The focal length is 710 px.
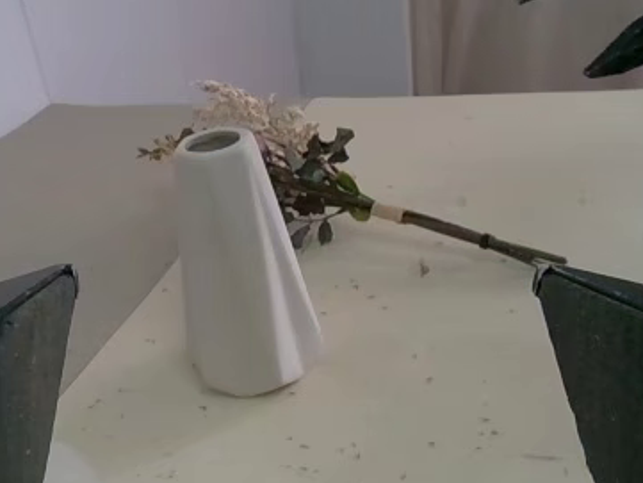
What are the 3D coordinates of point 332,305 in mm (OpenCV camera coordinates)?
(6, 43, 470)

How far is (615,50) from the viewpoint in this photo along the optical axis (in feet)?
1.32

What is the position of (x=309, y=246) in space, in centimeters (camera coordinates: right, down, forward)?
(-1.1, 0.5, 54.1)

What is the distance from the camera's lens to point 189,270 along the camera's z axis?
375 millimetres

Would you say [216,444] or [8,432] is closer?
[8,432]

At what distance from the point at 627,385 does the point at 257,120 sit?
48.0 centimetres

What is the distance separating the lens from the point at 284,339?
39.2 centimetres

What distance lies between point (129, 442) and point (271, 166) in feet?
0.77

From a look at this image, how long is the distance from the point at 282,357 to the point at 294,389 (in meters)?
0.02

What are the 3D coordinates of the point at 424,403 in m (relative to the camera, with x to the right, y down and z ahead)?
(0.054, 0.087, 0.385)

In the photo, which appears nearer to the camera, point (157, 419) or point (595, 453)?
point (595, 453)

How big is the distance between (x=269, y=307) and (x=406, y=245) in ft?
0.58

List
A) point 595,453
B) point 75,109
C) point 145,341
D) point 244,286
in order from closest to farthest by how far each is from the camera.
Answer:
1. point 595,453
2. point 244,286
3. point 145,341
4. point 75,109

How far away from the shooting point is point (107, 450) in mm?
374

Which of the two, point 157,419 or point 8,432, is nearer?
point 8,432

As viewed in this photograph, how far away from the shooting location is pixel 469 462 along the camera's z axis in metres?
0.35

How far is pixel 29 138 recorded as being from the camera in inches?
34.68

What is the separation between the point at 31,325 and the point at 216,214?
0.907 feet

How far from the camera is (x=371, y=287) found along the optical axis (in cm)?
48.4

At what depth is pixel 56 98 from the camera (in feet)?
3.27

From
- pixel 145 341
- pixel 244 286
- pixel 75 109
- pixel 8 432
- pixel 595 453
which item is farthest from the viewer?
pixel 75 109

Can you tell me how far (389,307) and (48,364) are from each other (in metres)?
0.38

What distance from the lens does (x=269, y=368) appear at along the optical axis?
391 millimetres
